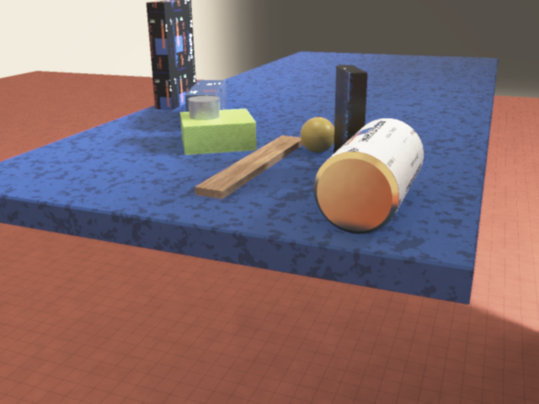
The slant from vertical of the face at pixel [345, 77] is 0°.
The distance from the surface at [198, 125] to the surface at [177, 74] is 26.7 centimetres.
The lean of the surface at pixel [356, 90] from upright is 0°.
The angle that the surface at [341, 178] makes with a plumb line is 0°.
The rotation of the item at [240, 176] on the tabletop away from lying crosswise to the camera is 65°.
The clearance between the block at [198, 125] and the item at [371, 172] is 15.0 centimetres.
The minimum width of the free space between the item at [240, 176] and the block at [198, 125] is 1.3 centimetres.
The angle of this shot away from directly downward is 69°.
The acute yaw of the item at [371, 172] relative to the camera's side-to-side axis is 67°.
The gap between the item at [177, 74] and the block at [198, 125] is 17.1 centimetres.
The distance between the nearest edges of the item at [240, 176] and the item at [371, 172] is 9.6 centimetres.
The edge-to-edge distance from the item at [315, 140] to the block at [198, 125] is 5.1 centimetres.
